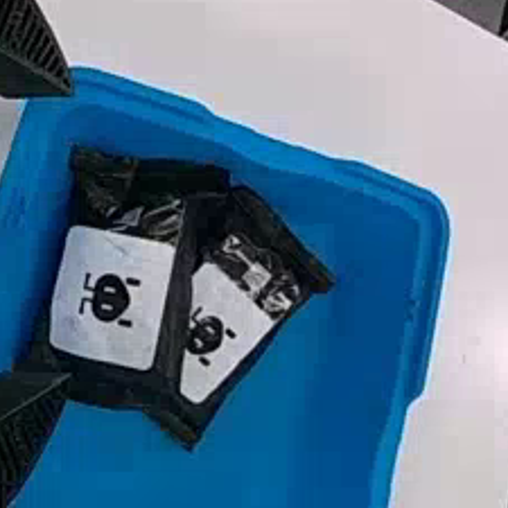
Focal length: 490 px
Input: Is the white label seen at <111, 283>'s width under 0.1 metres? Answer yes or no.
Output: yes
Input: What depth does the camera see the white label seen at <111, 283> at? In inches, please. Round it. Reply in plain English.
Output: The white label seen at <111, 283> is at a depth of 9 inches.
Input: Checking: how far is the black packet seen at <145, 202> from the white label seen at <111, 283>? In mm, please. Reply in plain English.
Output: The Euclidean distance from the black packet seen at <145, 202> to the white label seen at <111, 283> measures 46 millimetres.
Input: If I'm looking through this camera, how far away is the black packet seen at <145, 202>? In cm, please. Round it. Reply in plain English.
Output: In this image, the depth of the black packet seen at <145, 202> is roughly 26 centimetres.
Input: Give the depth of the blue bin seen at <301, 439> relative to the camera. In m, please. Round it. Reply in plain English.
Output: The blue bin seen at <301, 439> sits 0.33 metres from the camera.
